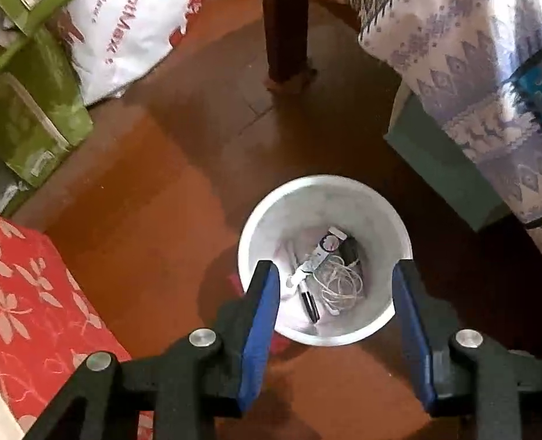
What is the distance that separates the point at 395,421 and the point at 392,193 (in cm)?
38.6

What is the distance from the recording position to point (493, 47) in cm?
18.6

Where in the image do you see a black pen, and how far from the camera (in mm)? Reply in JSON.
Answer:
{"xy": [309, 304], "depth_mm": 521}

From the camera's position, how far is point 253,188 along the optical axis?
0.605 meters

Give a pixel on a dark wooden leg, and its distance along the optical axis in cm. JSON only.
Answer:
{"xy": [285, 16], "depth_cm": 47.6}

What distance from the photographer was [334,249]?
0.530 metres

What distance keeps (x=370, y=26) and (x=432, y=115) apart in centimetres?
9.0

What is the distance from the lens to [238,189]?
0.606 meters

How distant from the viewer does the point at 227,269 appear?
572 mm

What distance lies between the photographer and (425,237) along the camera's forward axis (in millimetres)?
549

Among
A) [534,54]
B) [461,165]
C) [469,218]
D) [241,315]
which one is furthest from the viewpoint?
[469,218]

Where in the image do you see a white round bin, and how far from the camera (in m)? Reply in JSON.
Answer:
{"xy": [271, 224], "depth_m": 0.430}

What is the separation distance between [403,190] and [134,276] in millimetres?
486

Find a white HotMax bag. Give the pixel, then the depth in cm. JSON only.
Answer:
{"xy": [133, 22], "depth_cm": 58.2}

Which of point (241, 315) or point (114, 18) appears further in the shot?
point (114, 18)

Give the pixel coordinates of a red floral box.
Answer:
[4,271]

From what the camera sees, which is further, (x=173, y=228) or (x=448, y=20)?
(x=173, y=228)

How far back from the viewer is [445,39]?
0.683 ft

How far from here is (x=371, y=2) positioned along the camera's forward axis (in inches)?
9.93

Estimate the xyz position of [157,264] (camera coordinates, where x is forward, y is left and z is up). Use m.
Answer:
(0.583, 0.193, -0.077)

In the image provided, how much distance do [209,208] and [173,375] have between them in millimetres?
540

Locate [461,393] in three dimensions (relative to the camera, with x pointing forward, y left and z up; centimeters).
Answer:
(6.0, -3.7, -3.8)
